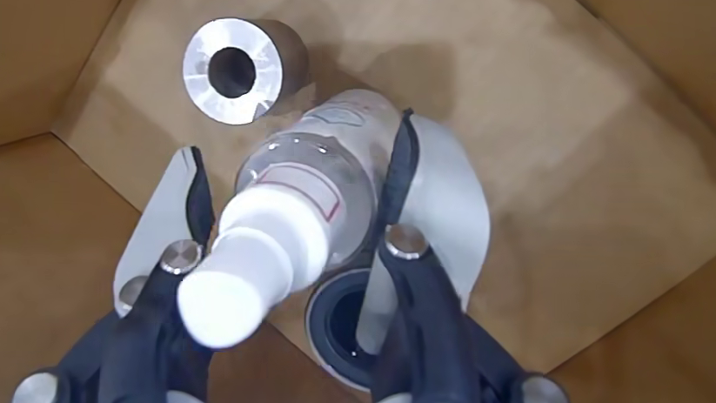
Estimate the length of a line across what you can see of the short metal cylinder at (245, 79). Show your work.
True size ≈ 3.6 cm
Edge pixels: (245, 20), (245, 123)
Size in pixels = 123 - 20 = 103 px
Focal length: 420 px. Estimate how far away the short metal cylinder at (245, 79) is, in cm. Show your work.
Distance from the camera = focal length * true size / size in pixels = 420 * 3.6 / 103 = 14.7 cm
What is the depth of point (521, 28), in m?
0.17
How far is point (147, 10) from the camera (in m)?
0.20
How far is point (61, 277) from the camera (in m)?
0.17
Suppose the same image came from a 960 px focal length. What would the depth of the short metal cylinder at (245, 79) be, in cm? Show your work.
Distance from the camera = focal length * true size / size in pixels = 960 * 3.6 / 103 = 33.6 cm
